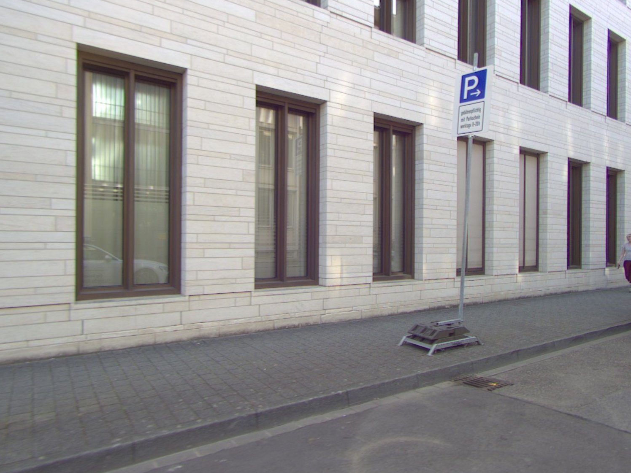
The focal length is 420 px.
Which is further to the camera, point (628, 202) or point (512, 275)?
point (628, 202)

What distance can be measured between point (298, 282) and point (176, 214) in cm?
231

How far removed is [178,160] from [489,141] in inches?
288

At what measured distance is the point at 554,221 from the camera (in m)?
11.5

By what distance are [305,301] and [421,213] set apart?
10.4 ft

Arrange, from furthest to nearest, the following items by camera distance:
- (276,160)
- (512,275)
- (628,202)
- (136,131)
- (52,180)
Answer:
(628,202) > (512,275) > (276,160) > (136,131) > (52,180)

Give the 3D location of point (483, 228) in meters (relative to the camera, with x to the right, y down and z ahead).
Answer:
(3.94, -0.19, 9.93)

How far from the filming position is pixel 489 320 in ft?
24.2

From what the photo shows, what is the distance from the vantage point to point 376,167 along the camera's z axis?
8509 millimetres

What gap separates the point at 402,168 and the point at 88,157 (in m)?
5.83

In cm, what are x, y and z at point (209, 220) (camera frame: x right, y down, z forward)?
(-151, -21, 586)

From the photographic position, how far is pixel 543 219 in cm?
1124

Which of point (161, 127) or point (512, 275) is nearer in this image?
point (161, 127)

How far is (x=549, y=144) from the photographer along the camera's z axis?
11.4 metres

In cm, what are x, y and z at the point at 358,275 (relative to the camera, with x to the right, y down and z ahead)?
(76, 67, 747)

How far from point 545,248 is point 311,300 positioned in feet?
25.2

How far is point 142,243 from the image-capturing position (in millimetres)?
5865

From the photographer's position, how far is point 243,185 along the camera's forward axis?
6.17 m

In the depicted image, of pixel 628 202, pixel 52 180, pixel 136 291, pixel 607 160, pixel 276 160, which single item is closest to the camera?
pixel 52 180

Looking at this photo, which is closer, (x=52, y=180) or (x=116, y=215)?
(x=52, y=180)

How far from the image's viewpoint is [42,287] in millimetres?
4691

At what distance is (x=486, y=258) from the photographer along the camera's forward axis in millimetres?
9891

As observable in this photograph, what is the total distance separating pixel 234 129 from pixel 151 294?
2.53 meters
